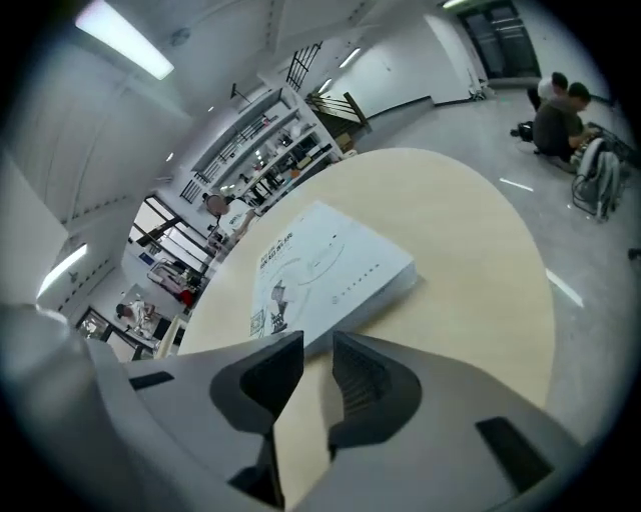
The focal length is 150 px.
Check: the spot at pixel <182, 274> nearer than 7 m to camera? yes
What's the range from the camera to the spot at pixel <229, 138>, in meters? Somewhere near 1.83 m.
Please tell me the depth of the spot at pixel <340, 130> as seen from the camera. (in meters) Close to 4.06 m.
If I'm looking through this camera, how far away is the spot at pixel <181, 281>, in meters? About 3.39 m.
